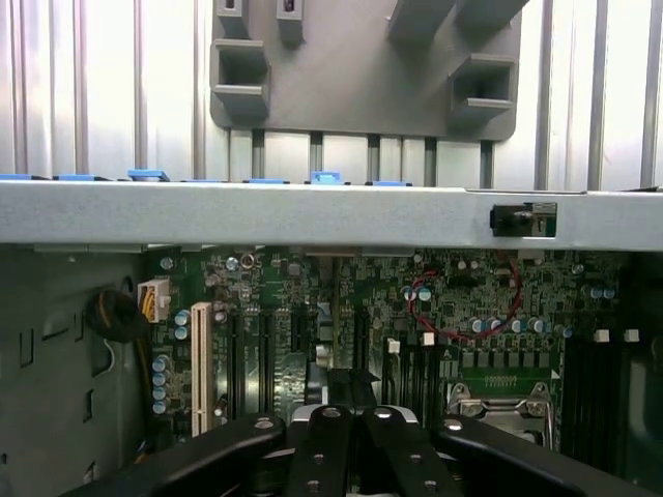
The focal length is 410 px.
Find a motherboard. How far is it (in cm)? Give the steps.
Pixel: (461, 331)
Edges: (151, 339), (564, 350)
Size in pixels = sqrt((564 - 151)^2 + (350 - 339)^2) = 413 px
Actual size ≈ 27.4 cm
Depth = focal length * actual size / size in pixels = 410 * 27.4 / 413 = 27.2 cm
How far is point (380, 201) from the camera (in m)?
0.113
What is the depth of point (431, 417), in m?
0.271
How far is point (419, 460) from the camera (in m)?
0.085
